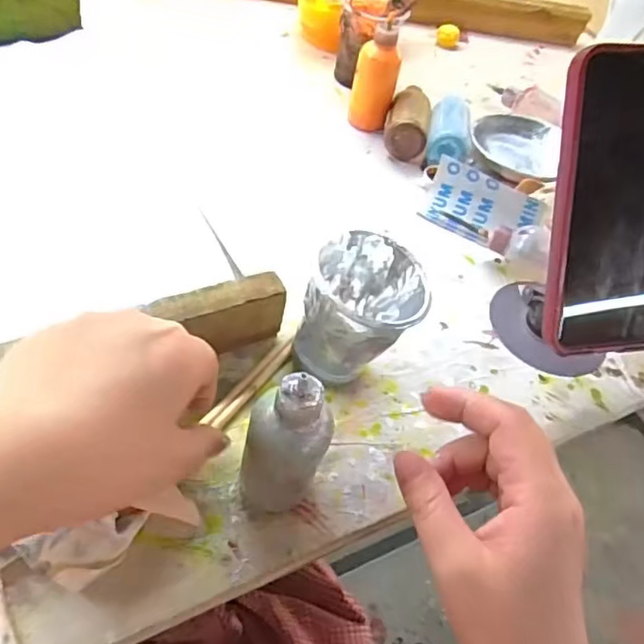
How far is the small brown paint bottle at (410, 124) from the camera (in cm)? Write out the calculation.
Opposite edges: (414, 85), (400, 161)
True size ≈ 6.8 cm
Apparent size = sqrt((414 - 400)^2 + (161 - 85)^2) = 77 px
Focal length ≈ 600 px
Depth = focal length * true size / apparent size = 600 * 6.8 / 77 = 53.0 cm
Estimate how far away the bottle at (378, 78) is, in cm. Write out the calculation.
Opposite edges: (386, 29), (364, 132)
True size ≈ 9.1 cm
Apparent size = sqrt((386 - 364)^2 + (132 - 29)^2) = 105 px
Depth = focal length * true size / apparent size = 600 * 9.1 / 105 = 52.0 cm
